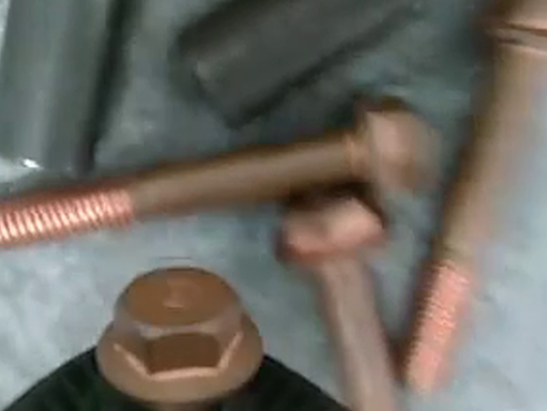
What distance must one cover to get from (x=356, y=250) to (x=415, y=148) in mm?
19

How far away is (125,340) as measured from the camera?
0.113 metres

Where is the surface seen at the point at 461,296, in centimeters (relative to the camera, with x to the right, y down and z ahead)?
(3.3, 1.6, 15.5)

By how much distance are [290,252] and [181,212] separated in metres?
0.019

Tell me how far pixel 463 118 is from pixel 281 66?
3.9 centimetres

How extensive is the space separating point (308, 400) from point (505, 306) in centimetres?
6.6

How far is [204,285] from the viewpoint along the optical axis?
0.388ft

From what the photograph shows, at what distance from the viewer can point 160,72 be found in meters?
0.144

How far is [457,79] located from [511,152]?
0.016 m

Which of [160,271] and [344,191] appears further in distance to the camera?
[344,191]

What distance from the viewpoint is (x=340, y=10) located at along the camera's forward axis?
12.9 cm

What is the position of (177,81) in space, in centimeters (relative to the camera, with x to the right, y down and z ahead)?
(-1.6, -2.1, 14.5)

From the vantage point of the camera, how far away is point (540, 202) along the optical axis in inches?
6.31

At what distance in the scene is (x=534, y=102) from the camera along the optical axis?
0.143m

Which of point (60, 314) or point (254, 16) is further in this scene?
point (60, 314)

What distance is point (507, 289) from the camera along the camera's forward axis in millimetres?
165

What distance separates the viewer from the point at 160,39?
143mm

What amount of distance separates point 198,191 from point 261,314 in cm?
3.1

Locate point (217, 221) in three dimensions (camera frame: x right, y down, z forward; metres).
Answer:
(-0.010, 0.003, 0.153)

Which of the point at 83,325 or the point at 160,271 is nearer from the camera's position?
the point at 160,271

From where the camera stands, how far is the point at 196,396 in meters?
0.113
